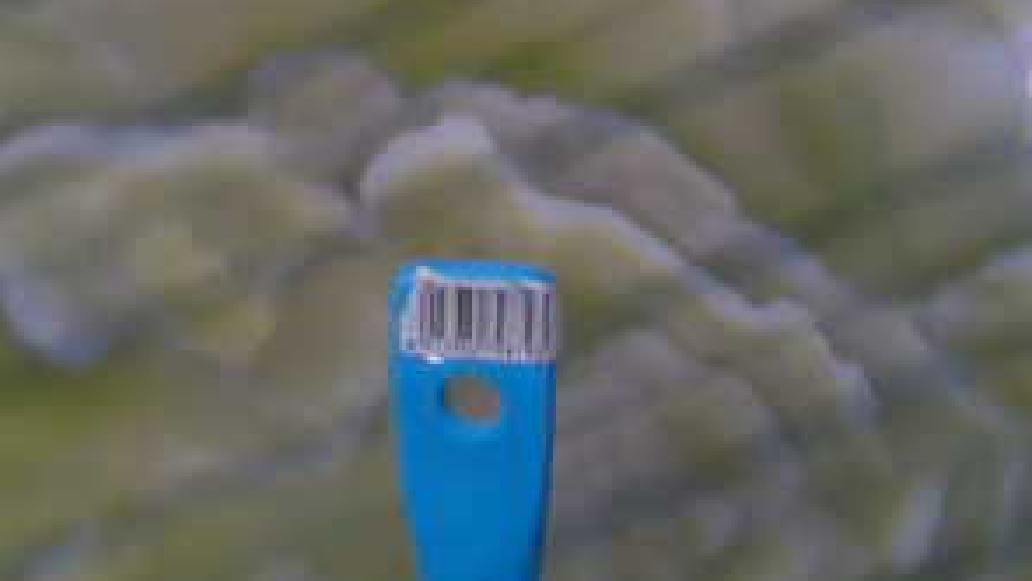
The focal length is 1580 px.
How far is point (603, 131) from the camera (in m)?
0.349
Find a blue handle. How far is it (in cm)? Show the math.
Location: (474, 309)
Edge pixels: (404, 479), (547, 479)
Size in pixels = 547 − 404 = 143 px
Actual size ≈ 1.4 cm
Distance from the camera = focal length × actual size ÷ size in pixels = 1580 × 1.4 ÷ 143 = 15.5 cm
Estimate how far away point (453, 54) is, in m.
0.349
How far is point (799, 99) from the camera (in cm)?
34.8
